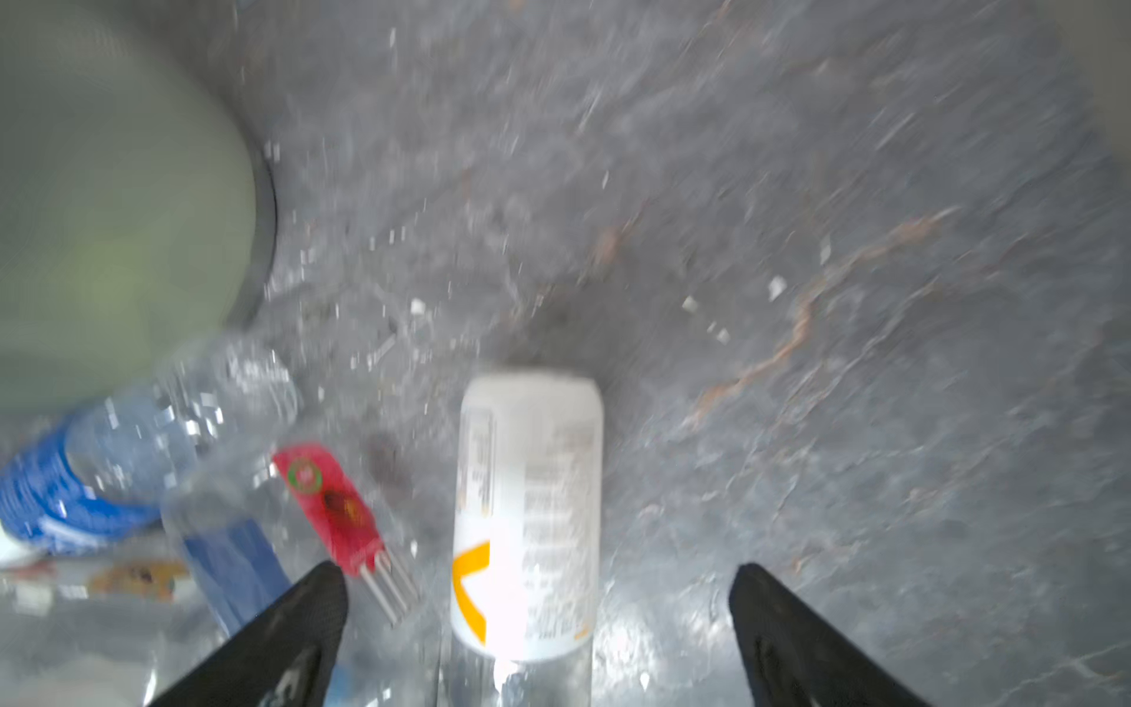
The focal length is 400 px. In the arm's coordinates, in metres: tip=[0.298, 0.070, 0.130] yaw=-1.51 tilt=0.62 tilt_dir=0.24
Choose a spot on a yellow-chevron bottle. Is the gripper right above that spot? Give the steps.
Yellow-chevron bottle: pixel (529, 521)
Spot straight below the gripper: (558, 511)
Gap right in the picture ≈ -0.011 m
Gap up in the picture ≈ -0.002 m
Picture right, in the arm's axes = (cos(yaw), sin(yaw)) = (cos(-1.51), sin(-1.51)) = (0.061, -0.998)
Picture up, in the arm's axes = (-sin(yaw), cos(yaw)) = (0.998, 0.061)
Move = gap right · picture right + gap up · picture up = -0.011 · (0.061, -0.998) + (-0.002) · (0.998, 0.061) = (-0.003, 0.011) m
Goal = tip + move = (0.298, 0.070) + (-0.003, 0.011) = (0.295, 0.081) m
Distance to move = √((-0.003)² + 0.011²) = 0.011 m
Lined up (within 0.02 m)? 0.011 < 0.02, so yes
